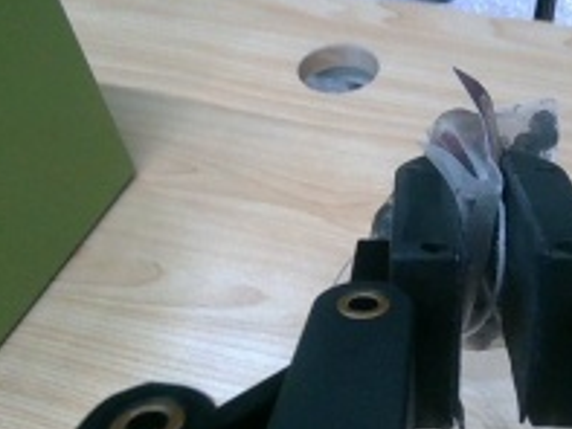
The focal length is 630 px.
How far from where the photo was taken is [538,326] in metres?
0.075

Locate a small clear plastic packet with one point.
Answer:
(492, 134)

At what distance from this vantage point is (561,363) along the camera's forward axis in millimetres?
75

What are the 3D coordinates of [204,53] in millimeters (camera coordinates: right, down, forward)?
(-50, -103, 414)

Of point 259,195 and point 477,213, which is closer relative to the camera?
point 477,213

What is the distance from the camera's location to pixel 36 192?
28.7 centimetres

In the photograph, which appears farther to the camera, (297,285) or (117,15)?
(117,15)

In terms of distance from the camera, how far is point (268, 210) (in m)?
0.318

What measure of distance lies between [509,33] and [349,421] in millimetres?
383

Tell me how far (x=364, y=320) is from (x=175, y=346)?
218 mm

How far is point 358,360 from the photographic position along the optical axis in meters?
0.063

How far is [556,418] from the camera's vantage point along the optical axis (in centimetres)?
7.8

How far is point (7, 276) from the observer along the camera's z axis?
28.3 cm

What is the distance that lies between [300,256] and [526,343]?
22.0cm

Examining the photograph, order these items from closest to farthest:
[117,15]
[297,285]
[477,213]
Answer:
[477,213], [297,285], [117,15]

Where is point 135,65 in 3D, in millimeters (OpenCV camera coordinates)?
(-92, -94, 416)

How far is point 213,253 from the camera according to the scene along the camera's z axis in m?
0.307

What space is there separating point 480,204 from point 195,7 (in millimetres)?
396
